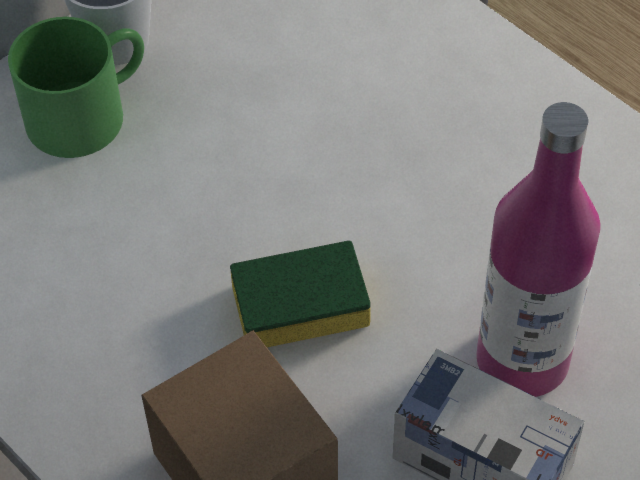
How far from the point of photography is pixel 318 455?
3.708ft

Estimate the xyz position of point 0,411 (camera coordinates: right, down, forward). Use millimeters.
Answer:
(-255, 137, 1252)

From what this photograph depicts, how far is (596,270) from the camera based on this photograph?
132.3 cm

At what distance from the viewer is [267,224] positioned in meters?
1.35

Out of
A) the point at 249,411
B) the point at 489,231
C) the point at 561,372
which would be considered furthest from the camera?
the point at 489,231

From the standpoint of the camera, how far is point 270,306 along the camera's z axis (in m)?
1.27

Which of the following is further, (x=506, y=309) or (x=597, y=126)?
(x=597, y=126)

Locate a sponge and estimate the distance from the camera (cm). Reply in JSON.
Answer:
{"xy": [301, 294], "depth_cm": 127.3}

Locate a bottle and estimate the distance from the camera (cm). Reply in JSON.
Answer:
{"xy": [540, 262], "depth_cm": 110.1}

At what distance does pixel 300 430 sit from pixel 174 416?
93 millimetres

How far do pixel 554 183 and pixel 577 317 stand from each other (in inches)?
6.34

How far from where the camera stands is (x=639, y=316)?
4.251 feet

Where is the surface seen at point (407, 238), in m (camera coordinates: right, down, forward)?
(0.075, -0.001, 1.345)

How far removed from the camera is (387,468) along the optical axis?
47.95 inches

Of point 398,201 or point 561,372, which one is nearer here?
point 561,372

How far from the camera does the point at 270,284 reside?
4.196ft

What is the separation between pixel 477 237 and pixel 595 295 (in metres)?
0.11

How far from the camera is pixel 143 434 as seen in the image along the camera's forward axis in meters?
1.24

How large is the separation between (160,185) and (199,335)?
0.16 meters
